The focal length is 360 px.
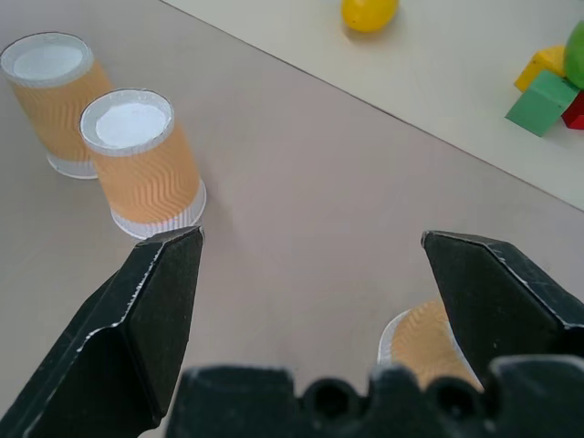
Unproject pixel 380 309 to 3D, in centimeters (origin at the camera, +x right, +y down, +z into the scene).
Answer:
(6.7, 6.6, 26.1)

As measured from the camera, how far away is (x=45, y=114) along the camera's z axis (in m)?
0.24

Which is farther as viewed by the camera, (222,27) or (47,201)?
(222,27)

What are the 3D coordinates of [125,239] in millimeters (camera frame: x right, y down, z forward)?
(-122, 16, 270)

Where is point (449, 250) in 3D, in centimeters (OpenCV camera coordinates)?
(4.0, 0.8, 8.8)

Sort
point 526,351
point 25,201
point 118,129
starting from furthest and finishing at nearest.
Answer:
1. point 25,201
2. point 118,129
3. point 526,351

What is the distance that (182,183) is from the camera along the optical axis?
0.826ft

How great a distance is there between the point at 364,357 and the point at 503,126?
0.31 metres

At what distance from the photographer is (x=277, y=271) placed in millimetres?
269

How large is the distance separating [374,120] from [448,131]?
8.1cm

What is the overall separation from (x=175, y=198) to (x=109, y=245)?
0.06 metres

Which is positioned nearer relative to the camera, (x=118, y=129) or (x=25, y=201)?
(x=118, y=129)

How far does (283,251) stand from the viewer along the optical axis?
10.98 inches

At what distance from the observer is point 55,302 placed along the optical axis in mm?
239

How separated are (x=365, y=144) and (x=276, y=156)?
9.1 centimetres

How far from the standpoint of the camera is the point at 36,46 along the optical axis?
0.24 meters

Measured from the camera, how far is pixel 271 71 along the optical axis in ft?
1.32

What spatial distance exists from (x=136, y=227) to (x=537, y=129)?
0.40 meters

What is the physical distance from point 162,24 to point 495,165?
0.41 metres

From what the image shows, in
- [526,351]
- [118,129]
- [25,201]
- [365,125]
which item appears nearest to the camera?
[526,351]

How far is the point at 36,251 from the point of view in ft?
0.84

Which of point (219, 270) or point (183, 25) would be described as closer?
point (219, 270)

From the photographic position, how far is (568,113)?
37.5 cm
